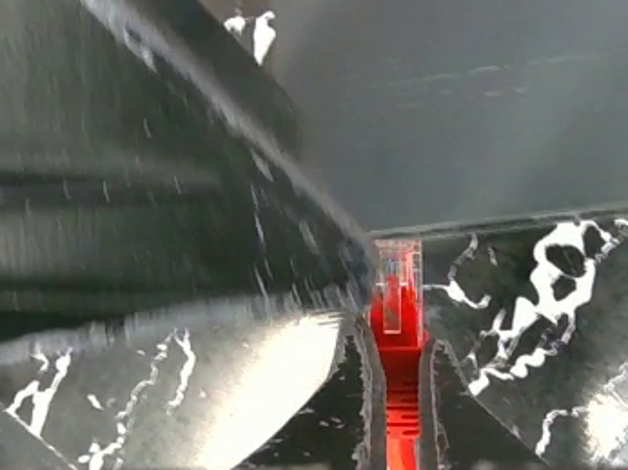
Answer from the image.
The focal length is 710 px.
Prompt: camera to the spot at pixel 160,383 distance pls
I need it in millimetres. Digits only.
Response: 297

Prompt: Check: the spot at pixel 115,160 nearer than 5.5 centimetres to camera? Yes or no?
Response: no

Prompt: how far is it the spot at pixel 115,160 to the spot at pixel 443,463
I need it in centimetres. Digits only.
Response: 6.1

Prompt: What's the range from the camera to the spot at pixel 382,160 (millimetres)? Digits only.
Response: 257

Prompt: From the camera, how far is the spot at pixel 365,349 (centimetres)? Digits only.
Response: 13.0

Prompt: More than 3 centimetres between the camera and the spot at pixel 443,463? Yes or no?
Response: yes

